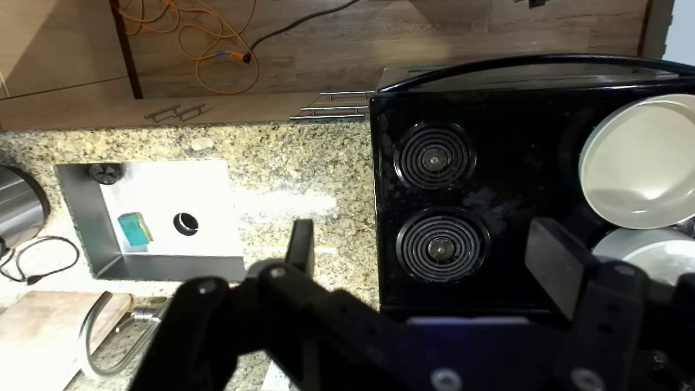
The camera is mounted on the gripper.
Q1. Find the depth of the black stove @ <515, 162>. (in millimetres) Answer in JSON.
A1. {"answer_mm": 915}

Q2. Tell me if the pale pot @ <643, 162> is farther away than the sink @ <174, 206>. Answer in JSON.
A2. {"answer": false}

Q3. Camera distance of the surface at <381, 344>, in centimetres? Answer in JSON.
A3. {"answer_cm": 8}

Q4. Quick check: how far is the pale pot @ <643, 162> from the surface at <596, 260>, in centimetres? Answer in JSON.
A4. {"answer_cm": 93}

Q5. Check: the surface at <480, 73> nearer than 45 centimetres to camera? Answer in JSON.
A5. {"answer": false}

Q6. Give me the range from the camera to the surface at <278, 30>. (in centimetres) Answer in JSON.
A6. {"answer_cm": 175}

